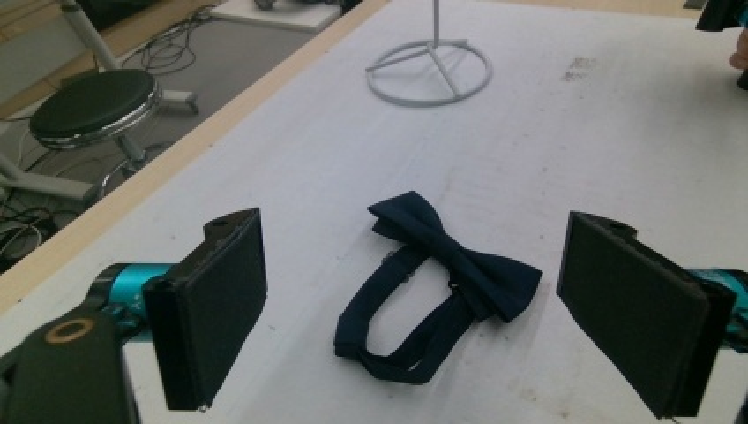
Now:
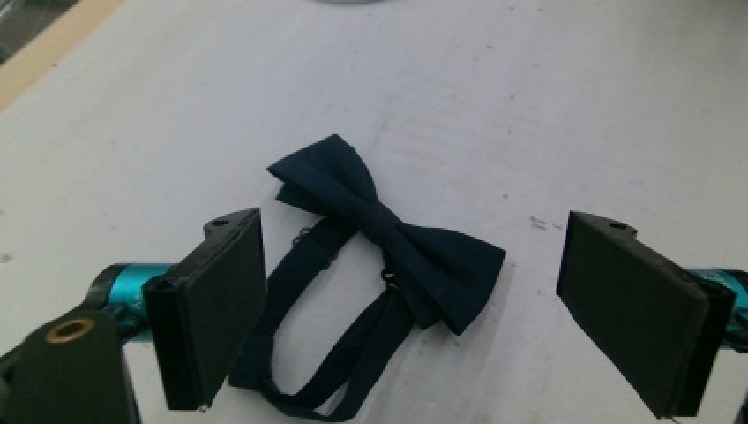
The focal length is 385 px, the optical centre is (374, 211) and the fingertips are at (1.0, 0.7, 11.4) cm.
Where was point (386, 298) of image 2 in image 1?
[452, 299]
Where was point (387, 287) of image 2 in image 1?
[452, 292]
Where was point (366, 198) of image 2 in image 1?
[436, 230]
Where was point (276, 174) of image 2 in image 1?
[373, 211]
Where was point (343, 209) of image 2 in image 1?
[420, 235]
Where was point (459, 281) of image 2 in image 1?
[507, 289]
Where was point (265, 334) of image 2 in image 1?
[364, 319]
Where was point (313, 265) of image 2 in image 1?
[396, 278]
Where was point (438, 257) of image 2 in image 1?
[491, 272]
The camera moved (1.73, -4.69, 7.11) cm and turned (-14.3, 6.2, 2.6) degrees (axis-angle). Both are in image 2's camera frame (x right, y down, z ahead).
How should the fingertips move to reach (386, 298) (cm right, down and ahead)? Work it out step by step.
Same point in image 1: (452, 299)
Lens distortion: small
Corrected for the turn = (452, 299) rotated by (14.3, -6.2, -2.6) degrees = (409, 198)
Disparity in y = 198 − 298 = -100 px
Pixels from centre = 198 − 211 = -13 px
Depth = (focal length × move down − pixels from centre × move ahead) / disparity = (385 × (-4.69) − (-13) × 7.11) / (-100) = (-1805.65 − (-92.43)) / (-100) = -1713.22 / (-100) = 17.1 cm
Right of the camera = (x − centre x) × depth / focal length = (386 − 374) × 17.1 / 385 = 0.5 cm
Down from the camera = (y − centre y) × depth / focal length = (298 − 211) × 17.1 / 385 = 3.9 cm
From the fingertips = (right, down, depth) − fingertips = (0.5, 3.9, 17.1) − (1.0, 0.7, 11.4) = (-0.5, 3.2, 5.7) cm
Would the fingertips close on that exact spot? no
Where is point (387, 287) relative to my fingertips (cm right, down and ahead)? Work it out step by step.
Same point in image 1: (452, 292)
Lens distortion: small
Corrected for the turn = (452, 292) rotated by (14.3, -6.2, -2.6) degrees = (409, 192)
Disparity in y = 192 − 287 = -95 px
Pixels from centre = 192 − 211 = -19 px
Depth = (focal length × move down − pixels from centre × move ahead) / disparity = (385 × (-4.69) − (-19) × 7.11) / (-95) = (-1805.65 − (-135.09)) / (-95) = -1670.56 / (-95) = 17.6 cm
Right of the camera = (x − centre x) × depth / focal length = (387 − 374) × 17.6 / 385 = 0.6 cm
Down from the camera = (y − centre y) × depth / focal length = (287 − 211) × 17.6 / 385 = 3.5 cm
From the fingertips = (right, down, depth) − fingertips = (0.6, 3.5, 17.6) − (1.0, 0.7, 11.4) = (-0.4, 2.8, 6.2) cm
Would the fingertips close on that exact spot? no
